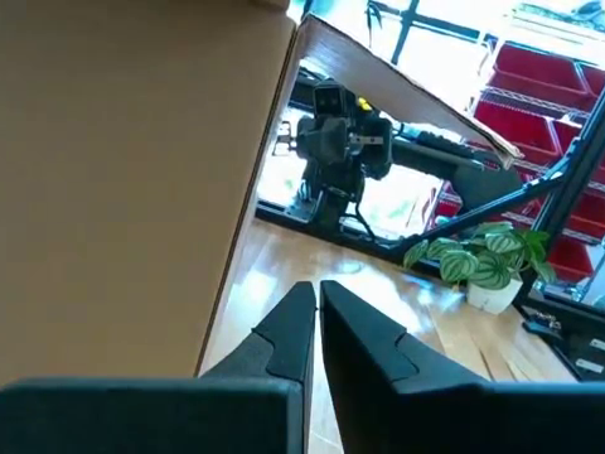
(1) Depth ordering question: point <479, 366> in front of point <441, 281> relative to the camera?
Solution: yes
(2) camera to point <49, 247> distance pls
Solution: Somewhere near 19.6 cm.
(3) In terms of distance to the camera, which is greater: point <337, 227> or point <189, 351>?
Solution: Looks like point <337, 227>.
